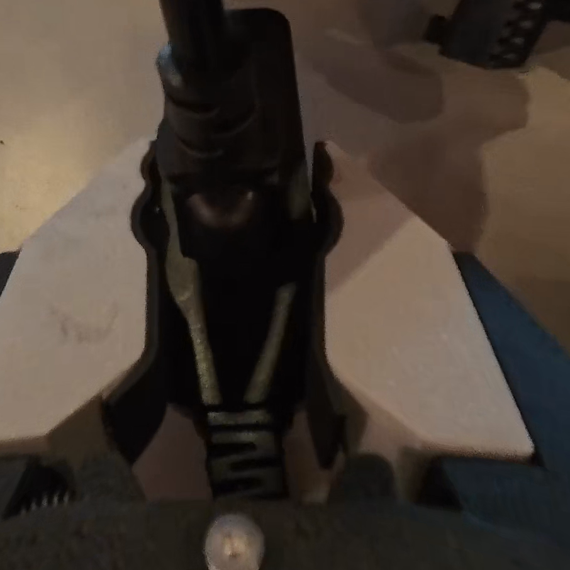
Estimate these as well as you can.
1. I'm wondering how far pixel 59,490 is from pixel 30,403.
A. 12 millimeters B. 42 millimeters C. 22 millimeters
A.
2. Answer this for the image: pixel 309,509 closer to the camera than pixel 492,38?
A. No B. Yes
B.
3. Estimate depth: pixel 59,490.
A. 69 millimeters B. 117 millimeters C. 41 millimeters
A.
4. From where this photo was taken, how far away is pixel 254,306?
A. 220 millimeters B. 106 millimeters C. 454 millimeters D. 51 millimeters
B.
